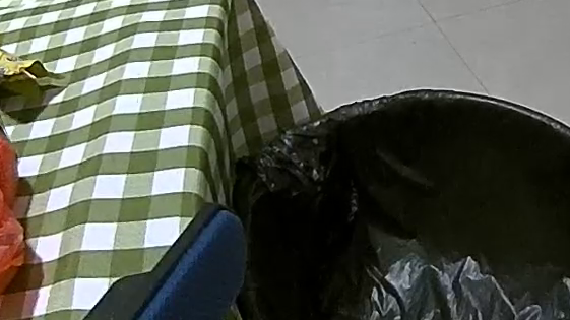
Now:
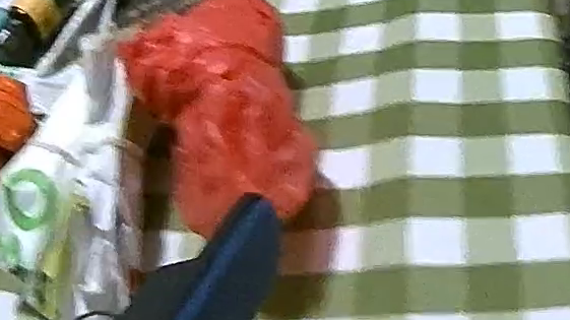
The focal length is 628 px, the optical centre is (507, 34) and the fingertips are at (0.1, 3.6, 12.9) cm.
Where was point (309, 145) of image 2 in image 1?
[15, 231]
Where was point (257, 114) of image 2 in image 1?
out of view
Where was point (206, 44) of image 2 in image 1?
out of view
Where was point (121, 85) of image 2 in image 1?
out of view
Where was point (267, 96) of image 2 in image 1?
out of view
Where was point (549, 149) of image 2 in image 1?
[175, 228]
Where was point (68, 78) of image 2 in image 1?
out of view
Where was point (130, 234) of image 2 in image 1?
out of view
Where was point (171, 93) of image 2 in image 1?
out of view
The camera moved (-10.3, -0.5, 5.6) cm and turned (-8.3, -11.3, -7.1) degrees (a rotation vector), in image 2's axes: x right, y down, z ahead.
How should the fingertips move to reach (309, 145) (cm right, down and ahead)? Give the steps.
Match in image 1: (15, 231)
Lens distortion: too large to triangulate
Depth ≈ 14.9 cm
Right of the camera ≈ -4.9 cm
Down from the camera ≈ 2.8 cm
From the fingertips = (right, down, depth) − fingertips = (-4.9, 2.8, 14.9) − (0.1, 3.6, 12.9) = (-5.0, -0.8, 2.0) cm
If I closed now, would that point be between the fingertips? no
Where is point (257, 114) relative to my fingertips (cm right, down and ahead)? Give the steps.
Match in image 1: out of view, so can't triangulate
Depth ≈ 14.1 cm
Right of the camera ≈ -6.0 cm
Down from the camera ≈ 1.9 cm
From the fingertips = (right, down, depth) − fingertips = (-6.0, 1.9, 14.1) − (0.1, 3.6, 12.9) = (-6.1, -1.7, 1.2) cm
If I closed now, would that point be between the fingertips? no
